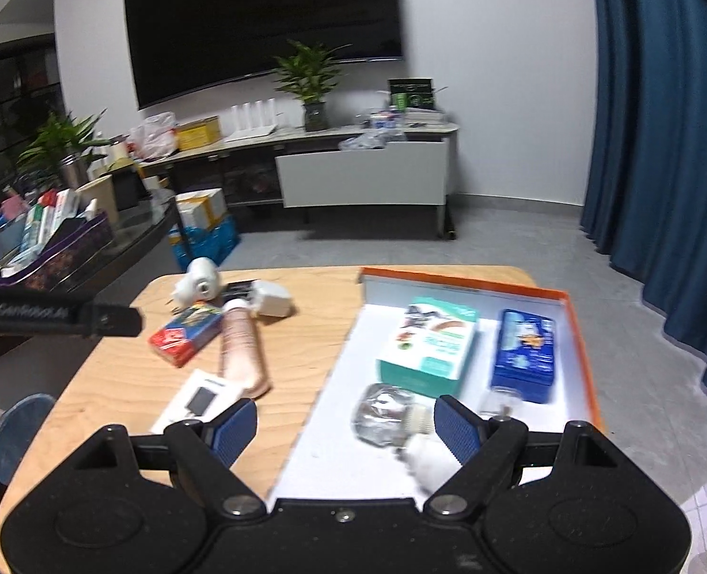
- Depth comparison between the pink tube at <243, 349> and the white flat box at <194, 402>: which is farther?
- the pink tube
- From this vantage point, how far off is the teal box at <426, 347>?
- 30.5 cm
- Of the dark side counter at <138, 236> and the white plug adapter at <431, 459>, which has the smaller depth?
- the white plug adapter
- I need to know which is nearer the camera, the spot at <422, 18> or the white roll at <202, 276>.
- the white roll at <202, 276>
